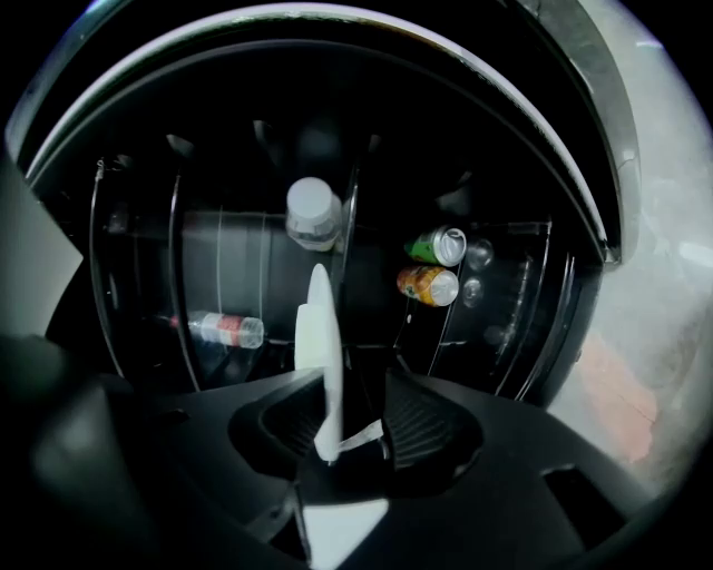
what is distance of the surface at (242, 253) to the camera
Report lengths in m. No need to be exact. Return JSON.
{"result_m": 0.31}
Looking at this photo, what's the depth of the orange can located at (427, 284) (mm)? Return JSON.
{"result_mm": 234}
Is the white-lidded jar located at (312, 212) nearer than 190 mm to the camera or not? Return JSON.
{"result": true}
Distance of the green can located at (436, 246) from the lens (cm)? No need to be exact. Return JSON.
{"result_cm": 22}
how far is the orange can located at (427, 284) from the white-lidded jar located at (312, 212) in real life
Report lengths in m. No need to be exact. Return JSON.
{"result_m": 0.18}
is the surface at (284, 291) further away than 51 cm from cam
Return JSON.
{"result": false}
